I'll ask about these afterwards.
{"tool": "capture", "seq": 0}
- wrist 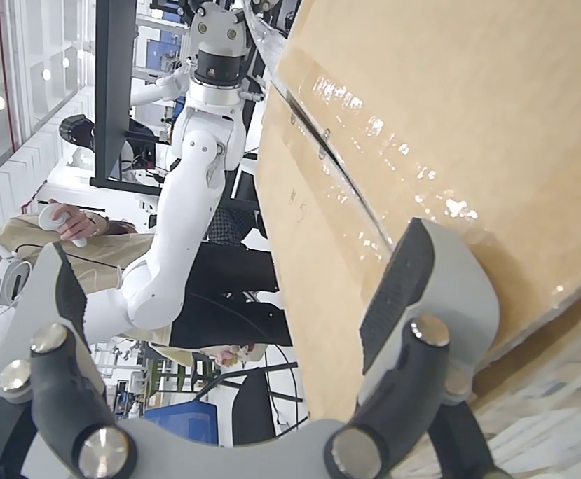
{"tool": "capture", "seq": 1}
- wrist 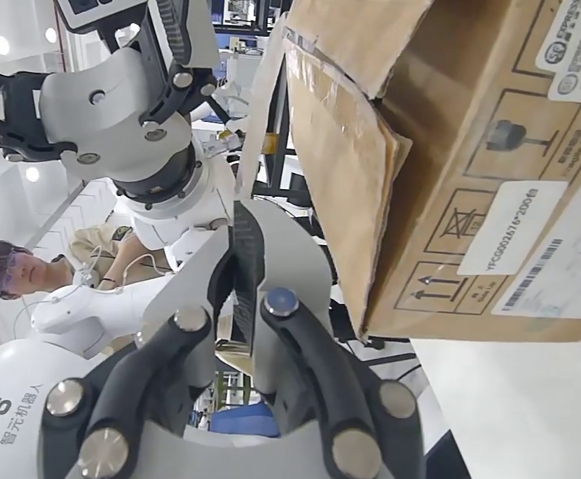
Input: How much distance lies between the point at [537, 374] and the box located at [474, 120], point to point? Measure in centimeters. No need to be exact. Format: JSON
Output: {"result_cm": 24}
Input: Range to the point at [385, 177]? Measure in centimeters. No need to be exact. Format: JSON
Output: {"result_cm": 13}
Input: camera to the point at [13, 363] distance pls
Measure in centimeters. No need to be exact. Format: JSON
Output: {"result_cm": 42}
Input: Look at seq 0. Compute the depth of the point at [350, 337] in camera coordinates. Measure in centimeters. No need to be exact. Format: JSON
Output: {"result_cm": 16}
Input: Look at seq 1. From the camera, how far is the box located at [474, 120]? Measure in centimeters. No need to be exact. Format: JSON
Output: {"result_cm": 12}
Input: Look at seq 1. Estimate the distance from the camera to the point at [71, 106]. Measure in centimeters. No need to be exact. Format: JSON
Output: {"result_cm": 15}
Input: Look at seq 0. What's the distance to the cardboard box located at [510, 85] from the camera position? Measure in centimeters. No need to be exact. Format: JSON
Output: {"result_cm": 10}
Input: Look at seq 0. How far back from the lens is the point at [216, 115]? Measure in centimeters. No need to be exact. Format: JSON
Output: {"result_cm": 45}
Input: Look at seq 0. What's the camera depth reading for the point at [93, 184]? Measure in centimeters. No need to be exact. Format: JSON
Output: {"result_cm": 76}
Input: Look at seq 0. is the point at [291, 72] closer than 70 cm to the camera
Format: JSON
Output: {"result": true}
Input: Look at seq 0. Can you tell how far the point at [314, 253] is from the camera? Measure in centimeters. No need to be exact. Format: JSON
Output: {"result_cm": 21}
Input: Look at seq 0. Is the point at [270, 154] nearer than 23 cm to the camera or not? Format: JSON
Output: {"result": false}
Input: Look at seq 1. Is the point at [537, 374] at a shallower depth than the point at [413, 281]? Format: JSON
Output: {"result": false}
